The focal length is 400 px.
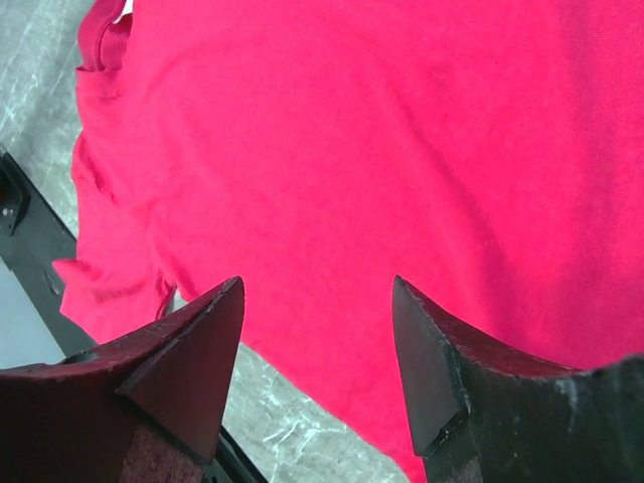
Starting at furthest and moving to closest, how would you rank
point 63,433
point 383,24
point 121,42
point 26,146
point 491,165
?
point 26,146
point 121,42
point 383,24
point 491,165
point 63,433

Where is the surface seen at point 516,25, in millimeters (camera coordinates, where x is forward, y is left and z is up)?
(217, -103, 118)

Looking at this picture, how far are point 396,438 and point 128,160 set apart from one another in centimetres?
36.5

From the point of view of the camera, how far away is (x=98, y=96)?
42.9cm

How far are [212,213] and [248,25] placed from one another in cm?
15.9

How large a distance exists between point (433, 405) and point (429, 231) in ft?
0.538

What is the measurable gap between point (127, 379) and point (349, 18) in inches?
10.90

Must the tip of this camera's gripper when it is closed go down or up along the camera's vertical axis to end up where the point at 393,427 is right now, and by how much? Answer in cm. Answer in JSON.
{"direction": "down", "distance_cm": 10.1}

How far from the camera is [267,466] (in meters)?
0.308

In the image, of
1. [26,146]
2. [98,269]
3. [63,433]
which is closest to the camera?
[63,433]

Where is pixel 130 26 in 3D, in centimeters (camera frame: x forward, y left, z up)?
(40.1, 20.4, 21.8)

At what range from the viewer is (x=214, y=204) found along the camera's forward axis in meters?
0.342

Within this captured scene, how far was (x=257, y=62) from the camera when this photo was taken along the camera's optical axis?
0.319 metres

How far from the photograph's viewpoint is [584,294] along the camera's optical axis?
198 mm

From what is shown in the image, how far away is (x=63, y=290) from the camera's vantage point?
47.1 cm

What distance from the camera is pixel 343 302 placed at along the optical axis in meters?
0.273

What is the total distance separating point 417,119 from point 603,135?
0.327ft

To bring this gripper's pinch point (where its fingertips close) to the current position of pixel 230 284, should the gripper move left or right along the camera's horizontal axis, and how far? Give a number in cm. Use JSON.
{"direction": "left", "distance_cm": 2.9}

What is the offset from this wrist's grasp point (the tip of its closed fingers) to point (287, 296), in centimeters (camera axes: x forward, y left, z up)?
(15.0, 2.7, -2.4)

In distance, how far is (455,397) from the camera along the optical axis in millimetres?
72

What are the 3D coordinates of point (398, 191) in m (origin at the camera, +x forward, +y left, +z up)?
(0.253, -0.044, 0.031)

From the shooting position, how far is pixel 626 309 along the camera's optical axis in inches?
7.44

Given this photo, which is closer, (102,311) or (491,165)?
(491,165)

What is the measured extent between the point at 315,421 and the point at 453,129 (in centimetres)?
22.0

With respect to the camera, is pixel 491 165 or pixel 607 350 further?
pixel 491 165

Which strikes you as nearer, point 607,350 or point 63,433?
point 63,433

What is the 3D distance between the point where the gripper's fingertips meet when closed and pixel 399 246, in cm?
11.5
